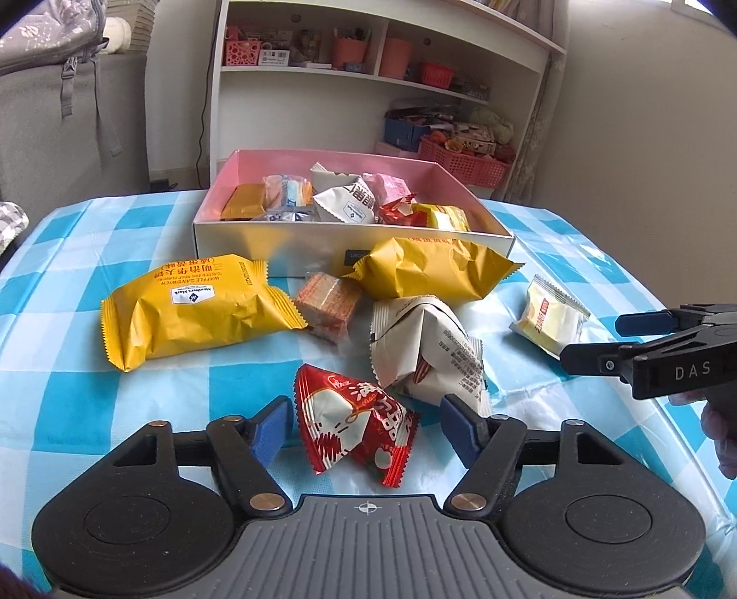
What's the camera depth reading for pixel (x=460, y=389)? No need to be exact. Don't use digits.

Six inches

For pixel (x=178, y=65) and pixel (x=240, y=548), which is farther from the camera?

Pixel (x=178, y=65)

Using depth, how far is pixel (x=362, y=198) from pixel (x=178, y=65)? No need to be exact. Don't use digits.

Forty-one inches

I need the depth offset of pixel (x=486, y=139) relative to pixel (x=362, y=198), please. No need to be exact. Don't use digits.

Twenty-seven inches

What is the distance between the camera and pixel (x=573, y=230)? No need to be exact. Don't use digits.

Eighteen inches

How far from the camera would you say pixel (x=283, y=122) is? No need to be exact. Don't use digits.

Forty-two inches

